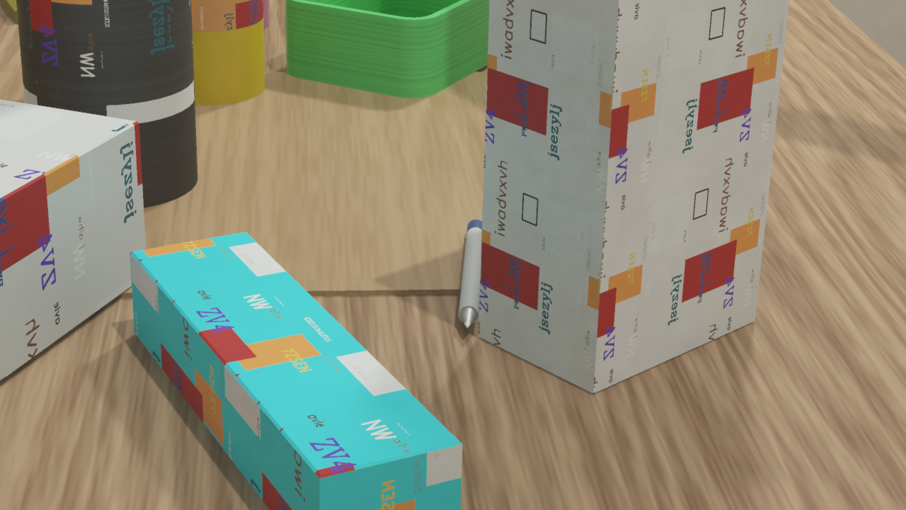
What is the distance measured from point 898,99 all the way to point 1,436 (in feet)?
1.83

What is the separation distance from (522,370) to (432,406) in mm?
44

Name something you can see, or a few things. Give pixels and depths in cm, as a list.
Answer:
- box [287, 384]: 53.3 cm

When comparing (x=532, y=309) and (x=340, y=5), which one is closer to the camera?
(x=532, y=309)

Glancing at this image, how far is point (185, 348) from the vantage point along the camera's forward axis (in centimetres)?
58.3

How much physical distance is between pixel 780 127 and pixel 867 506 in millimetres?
373

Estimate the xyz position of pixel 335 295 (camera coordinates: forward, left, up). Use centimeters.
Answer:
(67.7, 4.8, -1.6)

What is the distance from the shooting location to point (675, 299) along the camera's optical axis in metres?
0.62

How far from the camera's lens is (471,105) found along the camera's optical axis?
35.27 inches

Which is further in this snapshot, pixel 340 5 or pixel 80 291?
pixel 340 5

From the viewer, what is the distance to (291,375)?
1.769ft

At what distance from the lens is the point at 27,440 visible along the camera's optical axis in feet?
1.86

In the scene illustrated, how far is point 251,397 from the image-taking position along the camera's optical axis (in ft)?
1.73

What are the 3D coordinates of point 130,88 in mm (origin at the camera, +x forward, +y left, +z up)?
(728, 140, 72)

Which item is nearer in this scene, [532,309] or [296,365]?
[296,365]

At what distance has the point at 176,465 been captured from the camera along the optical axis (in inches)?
21.79

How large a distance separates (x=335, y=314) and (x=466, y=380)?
7.4 centimetres

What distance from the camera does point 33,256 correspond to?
23.80 inches
